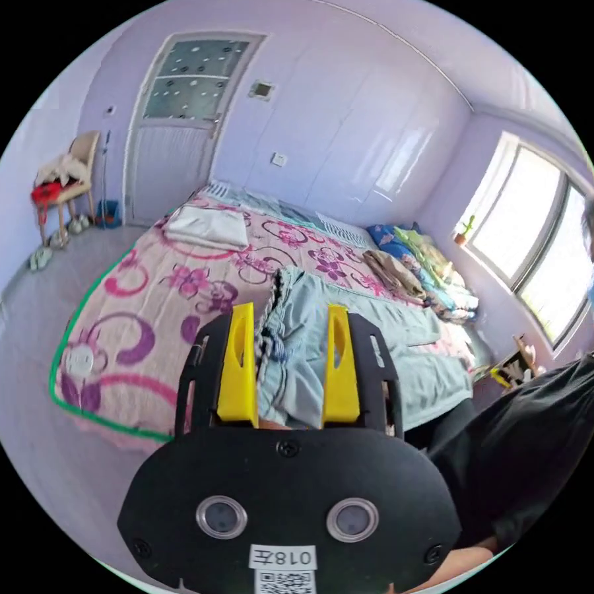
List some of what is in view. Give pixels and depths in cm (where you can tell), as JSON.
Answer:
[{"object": "chair", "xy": [63, 187]}, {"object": "door", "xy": [172, 121]}, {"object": "wide bed", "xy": [140, 326], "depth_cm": 42.7}]

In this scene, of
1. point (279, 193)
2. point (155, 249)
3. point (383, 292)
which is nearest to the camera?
point (155, 249)

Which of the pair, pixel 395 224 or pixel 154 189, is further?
pixel 395 224

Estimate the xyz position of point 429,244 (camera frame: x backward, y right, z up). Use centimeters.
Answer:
(-223.6, 191.6, 77.4)

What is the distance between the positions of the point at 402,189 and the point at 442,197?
755mm

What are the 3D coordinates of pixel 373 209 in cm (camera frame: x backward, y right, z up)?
(-262.5, 122.0, 139.1)

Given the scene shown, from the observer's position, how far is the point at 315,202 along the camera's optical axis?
2461 mm

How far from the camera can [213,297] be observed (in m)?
0.651

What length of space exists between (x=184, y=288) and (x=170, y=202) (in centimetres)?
237.7

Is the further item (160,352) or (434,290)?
(434,290)

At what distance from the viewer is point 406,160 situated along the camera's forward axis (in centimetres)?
208.5

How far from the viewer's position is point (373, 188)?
2.399 metres

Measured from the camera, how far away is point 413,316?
1263 millimetres

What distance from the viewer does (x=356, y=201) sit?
2.517m

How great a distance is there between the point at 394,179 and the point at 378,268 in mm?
1880

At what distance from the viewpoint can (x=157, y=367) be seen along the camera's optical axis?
1.243ft

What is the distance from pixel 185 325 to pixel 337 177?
264.3 cm

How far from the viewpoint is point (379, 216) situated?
8.929 ft
